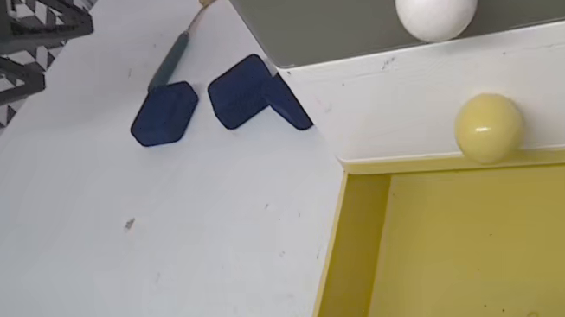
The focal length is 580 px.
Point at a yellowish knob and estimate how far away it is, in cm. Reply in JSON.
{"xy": [487, 119], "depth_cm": 24.0}
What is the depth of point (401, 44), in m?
0.24
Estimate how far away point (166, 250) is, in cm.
44.4
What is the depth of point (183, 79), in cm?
59.0
